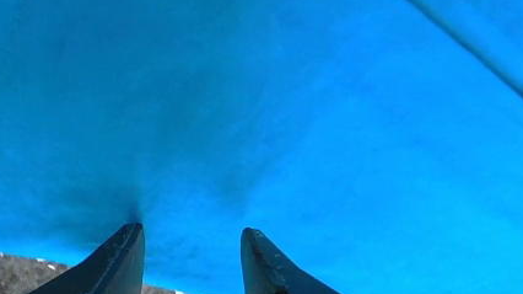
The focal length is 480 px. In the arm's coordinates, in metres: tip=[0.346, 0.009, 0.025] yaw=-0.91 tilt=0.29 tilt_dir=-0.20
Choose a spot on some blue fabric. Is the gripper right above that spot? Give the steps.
Blue fabric: at (337, 65)
Going straight down, the gripper lands at: (186, 219)
Gap right in the picture ≈ 0.041 m
Gap up in the picture ≈ 0.050 m
Picture right, in the arm's axes = (cos(yaw), sin(yaw)) = (cos(-0.91), sin(-0.91)) = (0.614, -0.790)
Picture up, in the arm's axes = (-sin(yaw), cos(yaw)) = (0.790, 0.614)
Move = gap right × picture right + gap up × picture up = 0.041 × (0.614, -0.790) + 0.050 × (0.790, 0.614) = (0.065, -0.002) m
New position = tip + move = (0.346, 0.009) + (0.065, -0.002) = (0.411, 0.007) m
Length of the move = √(0.065² + (-0.002)²) = 0.065 m
Lined up (within 0.02 m)? 0.065 ≥ 0.02, so no
